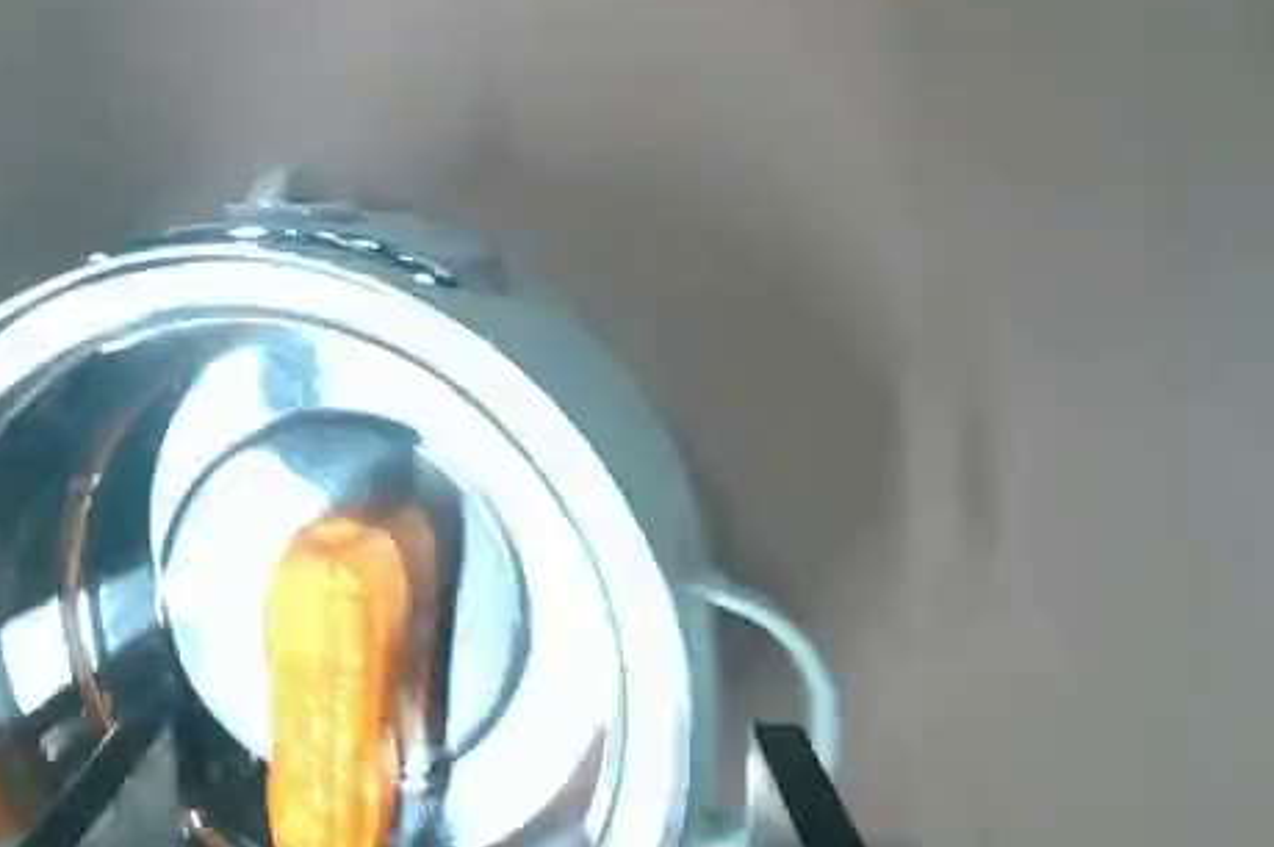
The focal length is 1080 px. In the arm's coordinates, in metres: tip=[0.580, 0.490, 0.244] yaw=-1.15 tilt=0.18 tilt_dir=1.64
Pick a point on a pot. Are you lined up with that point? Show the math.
Pot: pixel (660, 615)
Going straight down, the gripper lands at: (616, 482)
Gap right in the image ≈ 0.022 m
Gap up in the image ≈ -0.009 m
Image right, in the arm's axes = (cos(yaw), sin(yaw)) = (cos(-1.15), sin(-1.15)) = (0.408, -0.913)
Image up, in the arm's axes = (-sin(yaw), cos(yaw)) = (0.913, 0.408)
Move = gap right · image right + gap up · image up = 0.022 · (0.408, -0.913) + (-0.009) · (0.913, 0.408) = (0.001, -0.024) m
Goal = tip + move = (0.580, 0.490) + (0.001, -0.024) = (0.581, 0.466) m
Length of the move = √(0.001² + (-0.024)²) = 0.024 m
Lined up (within 0.02 m)? 0.024 ≥ 0.02, so no
